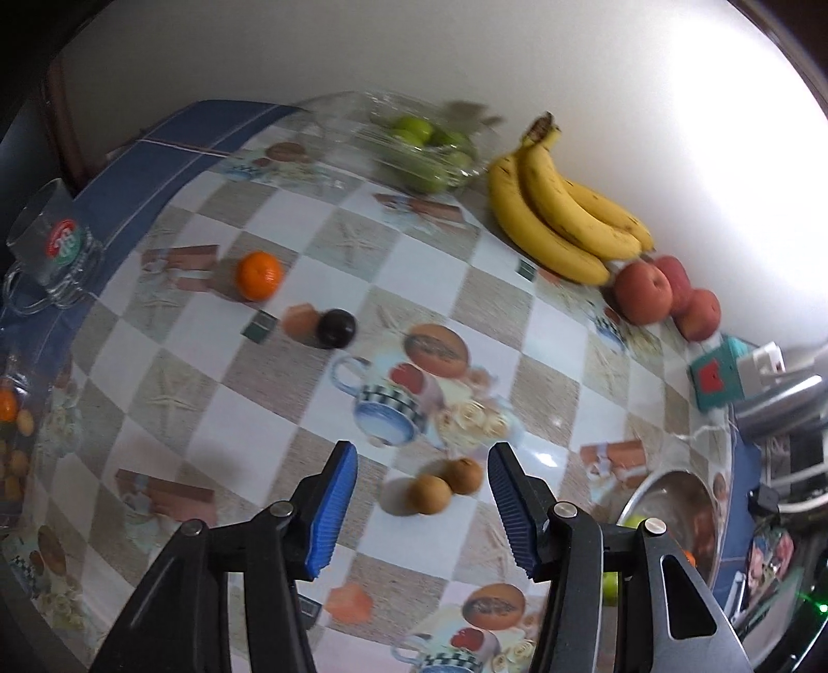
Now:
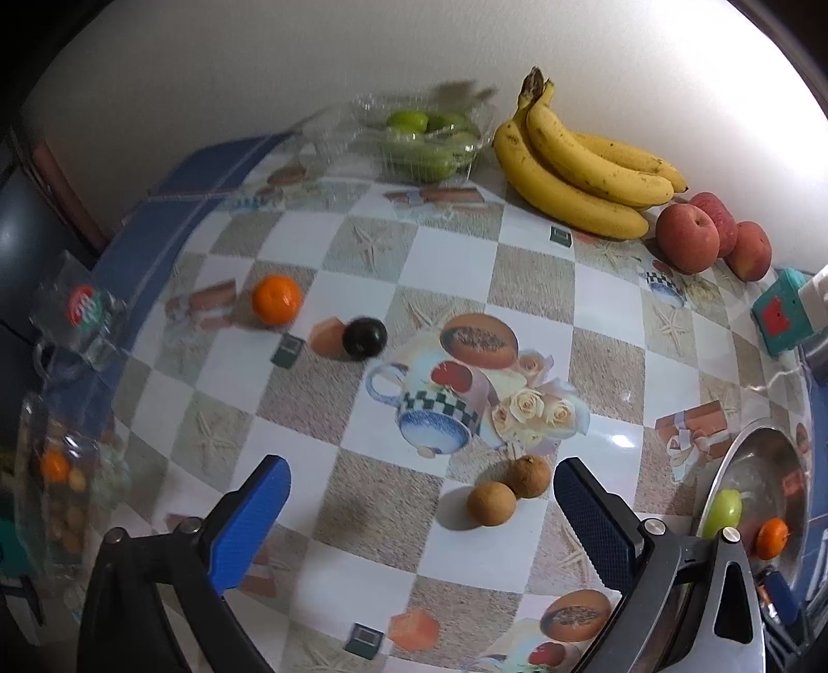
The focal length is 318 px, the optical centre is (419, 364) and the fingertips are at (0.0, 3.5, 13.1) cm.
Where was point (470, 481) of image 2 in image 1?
[412, 473]
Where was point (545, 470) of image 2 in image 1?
[478, 473]
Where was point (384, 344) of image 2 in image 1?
[352, 337]
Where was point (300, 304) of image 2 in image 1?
[278, 284]
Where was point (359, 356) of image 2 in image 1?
[328, 345]
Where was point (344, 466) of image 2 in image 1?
[300, 444]
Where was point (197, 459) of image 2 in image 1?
[155, 417]
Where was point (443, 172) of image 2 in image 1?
[433, 186]
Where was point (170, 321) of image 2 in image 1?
[145, 273]
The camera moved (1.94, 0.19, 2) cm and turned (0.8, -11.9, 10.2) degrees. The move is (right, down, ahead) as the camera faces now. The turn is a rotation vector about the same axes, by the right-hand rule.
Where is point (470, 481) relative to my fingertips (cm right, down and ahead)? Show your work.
Match in image 1: (412, 473)
Lens distortion: too large to triangulate
Estimated depth: about 17.6 cm
Right of the camera: about 3.0 cm
Down from the camera: about 6.8 cm
From the fingertips = (right, down, depth) - fingertips = (3.0, 6.8, 17.6) - (0.0, 3.5, 13.1) = (3.0, 3.3, 4.5) cm
If I closed now, would that point be between the fingertips? no
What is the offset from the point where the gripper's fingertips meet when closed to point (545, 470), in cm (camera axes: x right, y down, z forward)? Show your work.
Match in image 1: (478, 473)
Lens distortion: too large to triangulate
Estimated depth: about 15.7 cm
Right of the camera: about 6.9 cm
Down from the camera: about 5.8 cm
From the fingertips = (right, down, depth) - fingertips = (6.9, 5.8, 15.7) - (0.0, 3.5, 13.1) = (6.9, 2.3, 2.6) cm
If I closed now, would that point be between the fingertips? no
